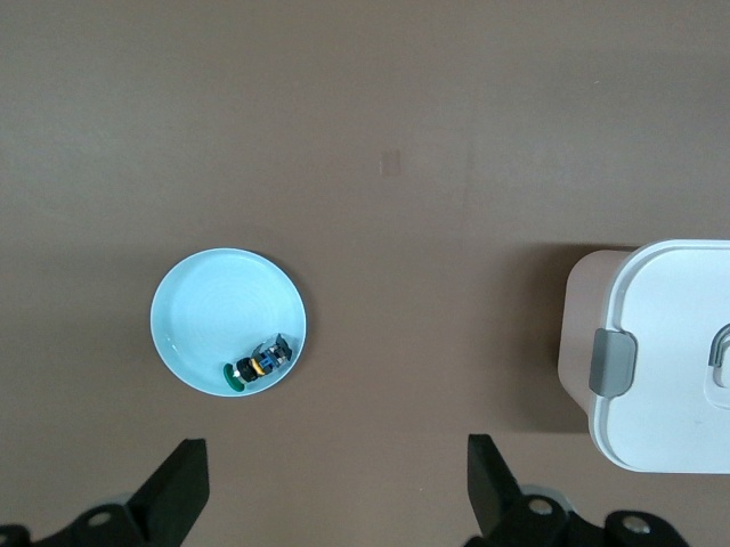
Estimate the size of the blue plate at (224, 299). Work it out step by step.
Actual size ~ 18.5 cm
Opposite edges: (151, 322), (306, 322)
Size in the image = 306 - 151 = 155 px
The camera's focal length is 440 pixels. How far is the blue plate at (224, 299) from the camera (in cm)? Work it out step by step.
Distance = focal length * actual size / size in the image = 440 * 18.5 / 155 = 52.5 cm
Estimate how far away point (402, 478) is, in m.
0.59
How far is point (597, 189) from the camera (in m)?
0.54
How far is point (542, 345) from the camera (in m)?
0.57
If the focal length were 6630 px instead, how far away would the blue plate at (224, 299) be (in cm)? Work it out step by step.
Distance = focal length * actual size / size in the image = 6630 * 18.5 / 155 = 791.3 cm
